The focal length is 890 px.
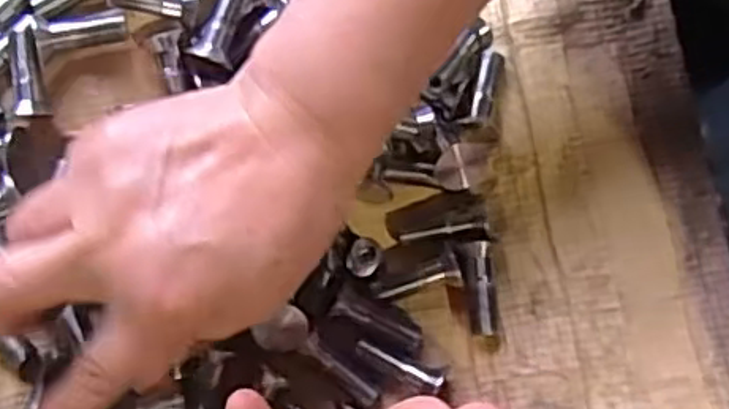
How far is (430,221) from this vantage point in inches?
13.56

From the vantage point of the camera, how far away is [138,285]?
10.47 inches

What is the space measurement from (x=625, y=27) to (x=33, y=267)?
0.240 metres

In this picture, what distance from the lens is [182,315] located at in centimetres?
27.0

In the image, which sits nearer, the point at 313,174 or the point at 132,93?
the point at 313,174

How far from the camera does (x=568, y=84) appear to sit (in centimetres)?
35.9

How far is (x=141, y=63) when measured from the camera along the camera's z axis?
347 millimetres

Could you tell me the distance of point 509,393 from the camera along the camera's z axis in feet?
1.074

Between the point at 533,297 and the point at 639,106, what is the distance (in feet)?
0.284

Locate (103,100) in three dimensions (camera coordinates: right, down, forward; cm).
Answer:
(-10.4, -4.2, 34.4)

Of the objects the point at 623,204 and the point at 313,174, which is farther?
the point at 623,204

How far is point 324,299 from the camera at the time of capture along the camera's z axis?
1.084ft

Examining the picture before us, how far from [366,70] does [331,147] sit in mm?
26

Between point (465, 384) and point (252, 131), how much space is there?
130 mm

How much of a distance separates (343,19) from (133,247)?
9.4 cm

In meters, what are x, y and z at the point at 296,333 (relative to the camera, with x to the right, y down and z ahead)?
(-0.025, 0.046, 0.319)

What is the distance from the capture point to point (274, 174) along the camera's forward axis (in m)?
0.274

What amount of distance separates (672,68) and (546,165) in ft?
0.206

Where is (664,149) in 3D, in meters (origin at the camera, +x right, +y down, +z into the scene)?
(0.114, -0.022, 0.351)

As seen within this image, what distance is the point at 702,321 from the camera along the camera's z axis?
0.336 m
